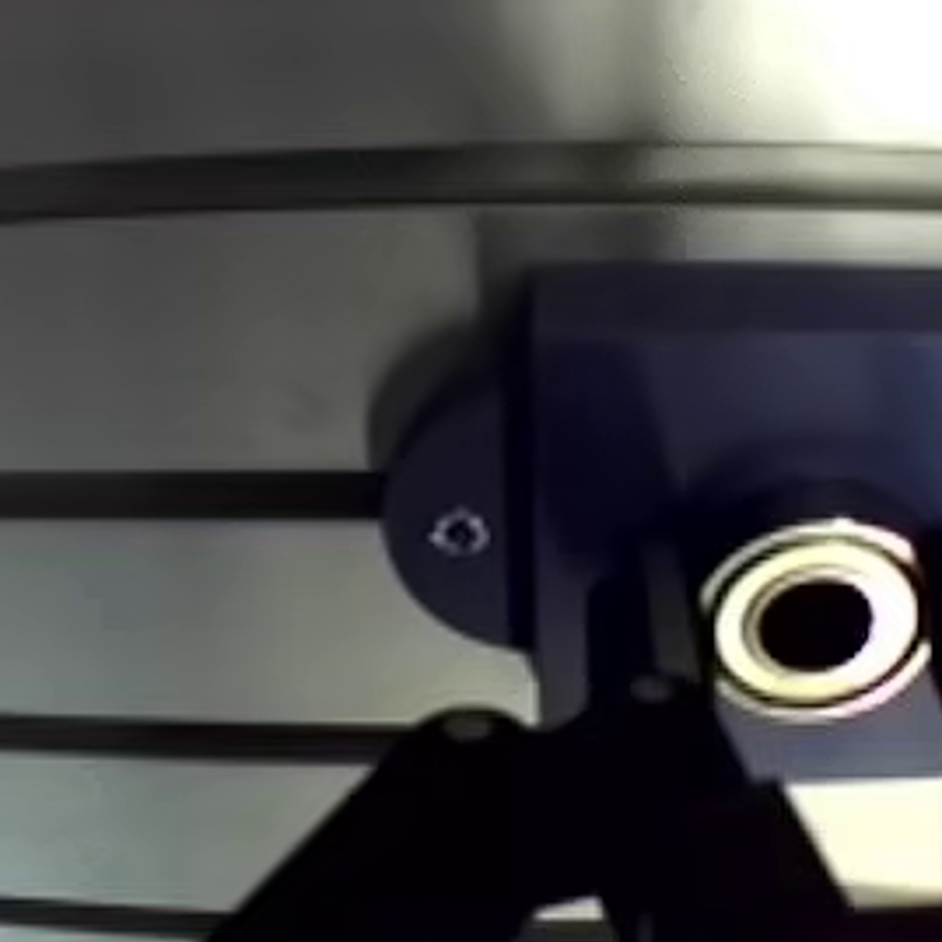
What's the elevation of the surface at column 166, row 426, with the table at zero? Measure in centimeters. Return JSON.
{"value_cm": 0.0}
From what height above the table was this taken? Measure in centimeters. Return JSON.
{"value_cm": 17.6}
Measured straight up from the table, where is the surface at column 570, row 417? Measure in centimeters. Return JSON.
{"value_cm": 2.6}
